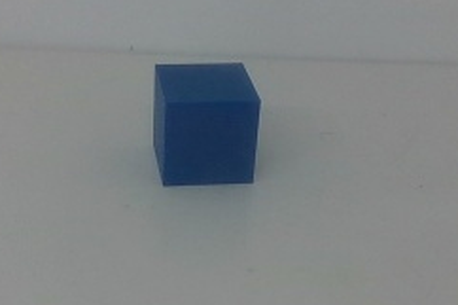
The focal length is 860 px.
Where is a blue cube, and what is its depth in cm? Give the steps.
Pixel: (207, 99)
Edges: (207, 65), (207, 182)
Size in pixels = 182 - 65 = 117 px
Real size ≈ 6.6 cm
Depth = focal length · real size / size in pixels = 860 · 6.6 / 117 = 48.5 cm
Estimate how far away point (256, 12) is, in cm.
61.2
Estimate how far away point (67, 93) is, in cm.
57.4
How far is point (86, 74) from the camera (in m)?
0.602
